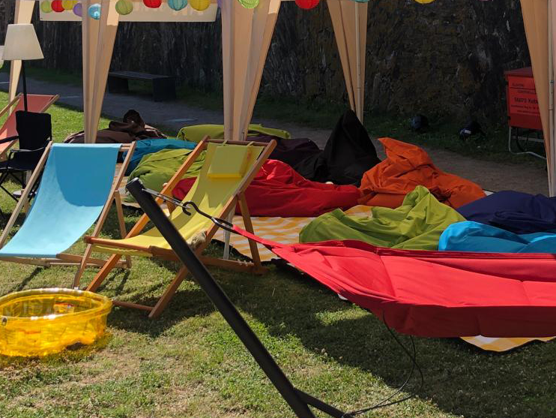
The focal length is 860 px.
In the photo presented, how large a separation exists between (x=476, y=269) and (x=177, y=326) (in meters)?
1.70

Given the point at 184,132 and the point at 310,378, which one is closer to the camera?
the point at 310,378

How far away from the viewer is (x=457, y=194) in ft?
20.4

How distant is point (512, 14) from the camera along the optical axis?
381 inches

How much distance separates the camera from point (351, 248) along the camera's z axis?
3.26 meters

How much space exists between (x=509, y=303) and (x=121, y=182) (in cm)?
308

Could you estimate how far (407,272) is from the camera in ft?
10.1

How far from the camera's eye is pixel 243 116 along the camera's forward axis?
606 cm

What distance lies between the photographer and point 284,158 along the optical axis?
25.0ft

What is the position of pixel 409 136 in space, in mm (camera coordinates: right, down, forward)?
(1643, -896, 10617)

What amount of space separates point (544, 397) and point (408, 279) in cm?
84

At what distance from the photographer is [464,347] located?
3.87m

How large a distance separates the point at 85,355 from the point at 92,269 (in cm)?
132

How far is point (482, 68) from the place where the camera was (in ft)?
33.6

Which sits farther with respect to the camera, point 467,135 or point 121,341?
point 467,135

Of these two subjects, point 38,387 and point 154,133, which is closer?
point 38,387

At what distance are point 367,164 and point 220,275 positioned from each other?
2469 mm

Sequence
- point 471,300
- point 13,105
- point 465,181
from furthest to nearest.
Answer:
point 13,105 > point 465,181 > point 471,300

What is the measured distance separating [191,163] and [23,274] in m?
1.14

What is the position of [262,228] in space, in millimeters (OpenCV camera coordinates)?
(-96, 127, 5886)

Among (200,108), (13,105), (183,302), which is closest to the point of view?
(183,302)

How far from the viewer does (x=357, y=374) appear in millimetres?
3650

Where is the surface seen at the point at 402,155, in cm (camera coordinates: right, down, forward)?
(97, -41, 664)
